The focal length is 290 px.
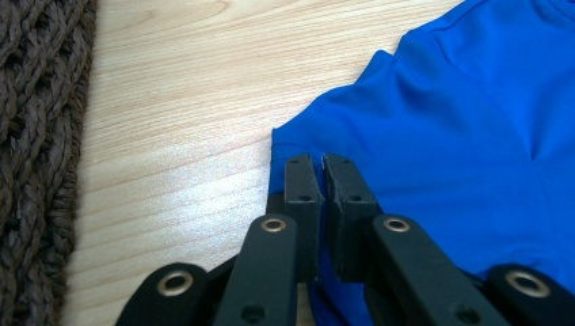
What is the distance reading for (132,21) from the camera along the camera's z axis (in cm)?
16.1

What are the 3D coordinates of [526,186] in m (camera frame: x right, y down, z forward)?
(0.096, 0.010, 0.116)

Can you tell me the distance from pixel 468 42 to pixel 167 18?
0.163 metres

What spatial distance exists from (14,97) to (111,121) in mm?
40

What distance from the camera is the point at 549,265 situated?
0.087m

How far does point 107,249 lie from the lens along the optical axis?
103 mm

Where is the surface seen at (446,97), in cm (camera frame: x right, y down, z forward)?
(7.3, -3.0, 13.3)

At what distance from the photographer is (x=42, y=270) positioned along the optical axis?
87 millimetres

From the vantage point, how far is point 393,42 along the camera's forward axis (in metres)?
0.157

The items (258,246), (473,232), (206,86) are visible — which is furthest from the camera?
(206,86)

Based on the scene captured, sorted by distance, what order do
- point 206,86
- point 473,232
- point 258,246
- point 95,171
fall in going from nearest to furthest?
point 258,246, point 473,232, point 95,171, point 206,86

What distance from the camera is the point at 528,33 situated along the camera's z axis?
6.22 inches

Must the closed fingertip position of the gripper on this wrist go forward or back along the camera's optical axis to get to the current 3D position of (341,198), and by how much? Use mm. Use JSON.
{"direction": "back", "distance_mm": 35}

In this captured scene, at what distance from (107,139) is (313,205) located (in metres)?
0.099

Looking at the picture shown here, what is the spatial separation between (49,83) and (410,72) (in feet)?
0.496

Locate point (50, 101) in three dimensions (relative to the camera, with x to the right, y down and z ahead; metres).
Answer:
(-0.084, -0.022, 0.104)

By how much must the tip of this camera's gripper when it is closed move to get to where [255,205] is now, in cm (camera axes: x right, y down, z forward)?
(-2.3, 1.0, -0.1)

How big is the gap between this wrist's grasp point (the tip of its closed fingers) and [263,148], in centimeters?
2.6

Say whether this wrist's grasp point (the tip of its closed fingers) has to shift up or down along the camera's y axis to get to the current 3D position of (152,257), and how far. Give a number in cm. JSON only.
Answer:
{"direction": "down", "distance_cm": 2.6}

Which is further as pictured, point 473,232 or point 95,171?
point 95,171

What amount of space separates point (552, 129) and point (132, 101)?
0.189 metres

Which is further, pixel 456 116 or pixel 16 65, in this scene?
pixel 456 116

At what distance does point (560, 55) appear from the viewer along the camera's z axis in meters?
0.151

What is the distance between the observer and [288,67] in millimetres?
147

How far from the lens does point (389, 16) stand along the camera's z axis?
0.167 metres

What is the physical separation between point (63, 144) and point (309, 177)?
91mm
